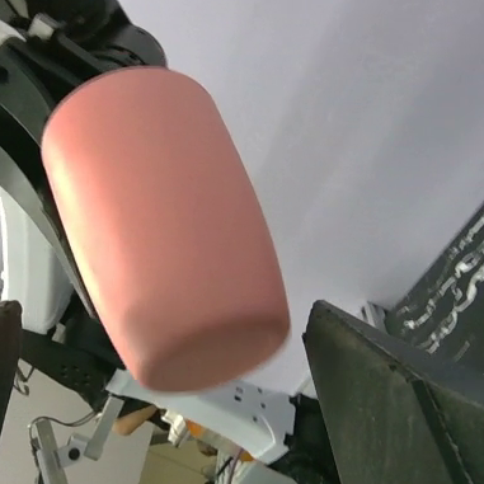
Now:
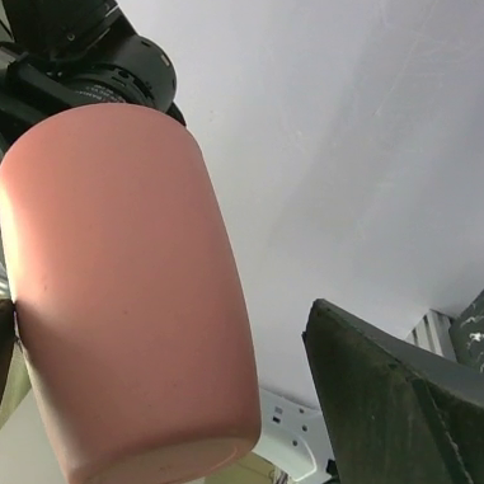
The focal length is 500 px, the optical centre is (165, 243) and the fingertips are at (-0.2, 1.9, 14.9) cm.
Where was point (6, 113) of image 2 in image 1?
[49, 72]
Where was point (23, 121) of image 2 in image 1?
[64, 81]
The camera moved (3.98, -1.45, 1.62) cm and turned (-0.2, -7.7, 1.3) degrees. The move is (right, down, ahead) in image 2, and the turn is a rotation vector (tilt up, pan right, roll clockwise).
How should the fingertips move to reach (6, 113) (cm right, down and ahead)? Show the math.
Match in image 1: (49, 72)
Lens distortion: small
With the camera's turn undone = (49, 72) rotated by (0.2, 7.7, -1.3) degrees = (114, 76)
Disparity in x = 114 - 6 = 108 px
Pixels from centre = 114 - 165 = -51 px
Depth = (focal length · move right - pixels from centre · move ahead) / disparity = (500 · 3.98 - (-51) · 1.62) / 108 = (1990 - (-82.62)) / 108 = 2072.62 / 108 = 19.2 cm
Right of the camera = (x - centre x) · depth / focal length = (6 - 165) · 19.2 / 500 = -6.1 cm
Down from the camera = (y - centre y) · depth / focal length = (113 - 243) · 19.2 / 500 = -5.0 cm
From the fingertips = (right, down, depth) - fingertips = (-6.1, -5.0, 19.2) - (-0.2, 1.9, 14.9) = (-5.9, -6.9, 4.3) cm
Would closing now pinch that exact spot? no
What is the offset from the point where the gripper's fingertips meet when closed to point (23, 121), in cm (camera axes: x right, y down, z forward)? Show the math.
Match in image 1: (64, 81)
Lens distortion: small
With the camera's turn undone = (64, 81) rotated by (0.2, 7.7, -1.3) degrees = (129, 84)
Disparity in x = 129 - 23 = 106 px
Pixels from centre = 129 - 165 = -36 px
Depth = (focal length · move right - pixels from centre · move ahead) / disparity = (500 · 3.98 - (-36) · 1.62) / 106 = (1990 - (-58.32)) / 106 = 2048.32 / 106 = 19.3 cm
Right of the camera = (x - centre x) · depth / focal length = (23 - 165) · 19.3 / 500 = -5.5 cm
Down from the camera = (y - centre y) · depth / focal length = (121 - 243) · 19.3 / 500 = -4.7 cm
From the fingertips = (right, down, depth) - fingertips = (-5.5, -4.7, 19.3) - (-0.2, 1.9, 14.9) = (-5.3, -6.6, 4.4) cm
Would closing now pinch that exact spot? no
